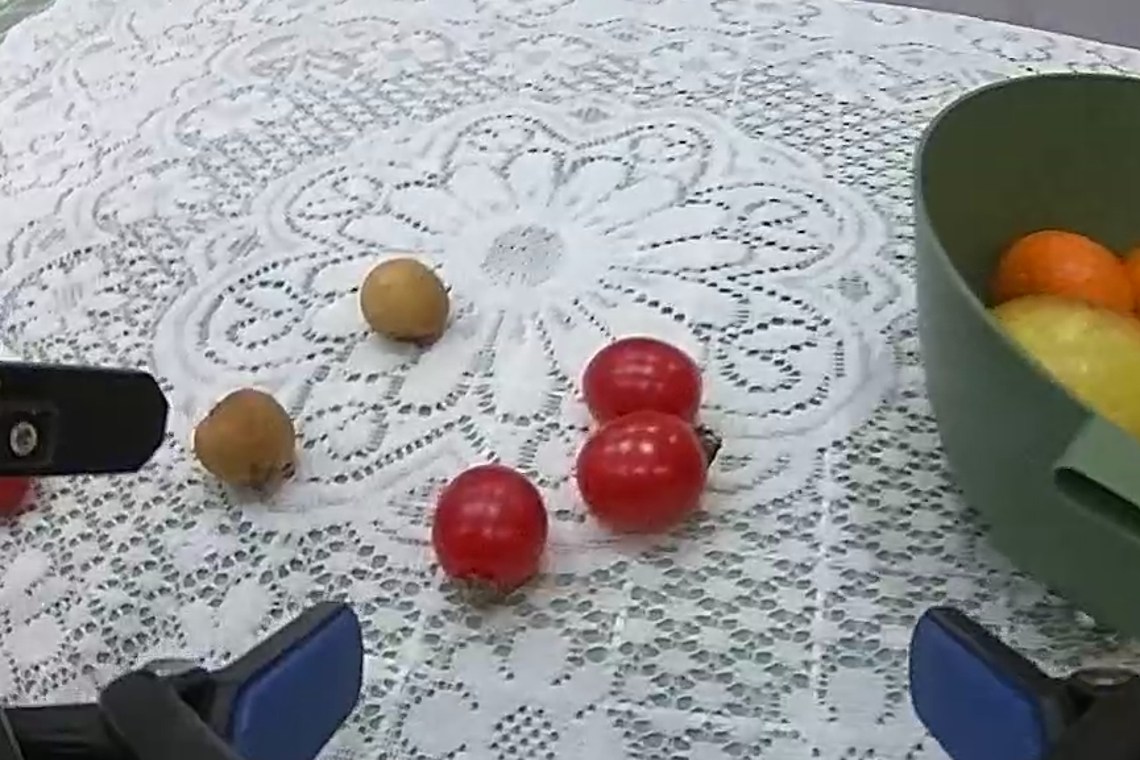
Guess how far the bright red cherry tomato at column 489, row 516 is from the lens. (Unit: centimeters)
About 22.7cm.
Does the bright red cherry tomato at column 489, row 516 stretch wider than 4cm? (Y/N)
N
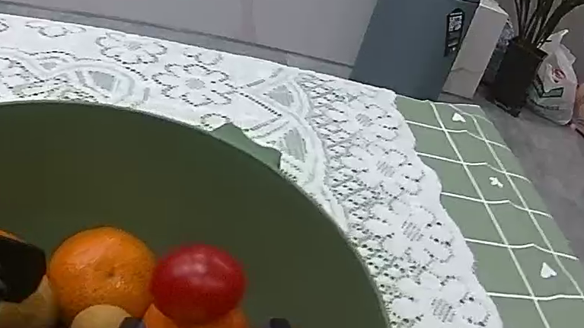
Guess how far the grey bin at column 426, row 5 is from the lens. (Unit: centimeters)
About 121.8cm.
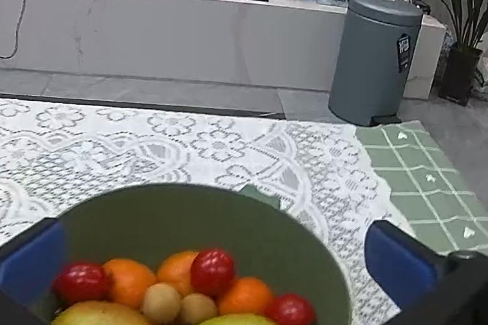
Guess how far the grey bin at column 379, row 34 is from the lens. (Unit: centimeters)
About 139.5cm.
